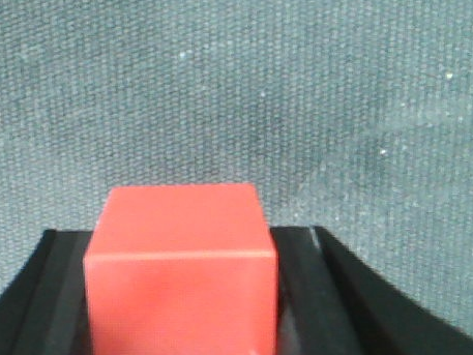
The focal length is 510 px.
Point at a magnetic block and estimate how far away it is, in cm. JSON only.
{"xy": [181, 257], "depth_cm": 8.7}
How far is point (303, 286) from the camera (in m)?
0.09
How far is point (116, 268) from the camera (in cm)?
8.7
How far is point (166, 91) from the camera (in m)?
0.15
